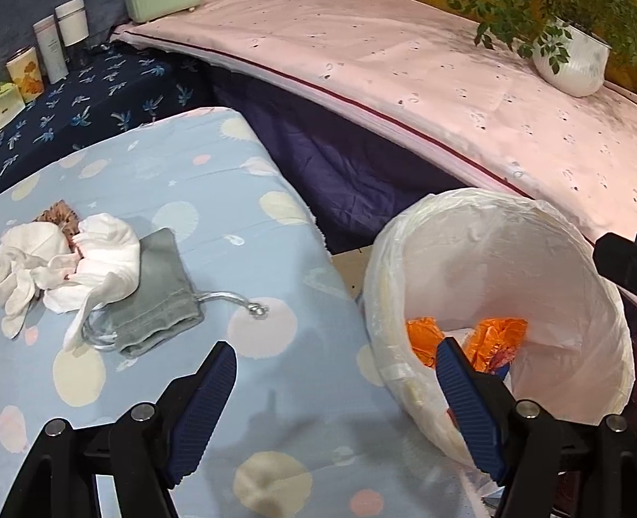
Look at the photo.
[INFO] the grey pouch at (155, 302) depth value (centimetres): 22.2
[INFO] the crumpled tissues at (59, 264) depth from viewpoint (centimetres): 21.3
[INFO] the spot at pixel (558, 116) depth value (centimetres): 38.2
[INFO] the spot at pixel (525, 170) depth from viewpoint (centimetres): 28.1
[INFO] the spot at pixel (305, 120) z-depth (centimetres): 61.8
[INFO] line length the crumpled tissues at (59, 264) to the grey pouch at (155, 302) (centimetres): 9.7
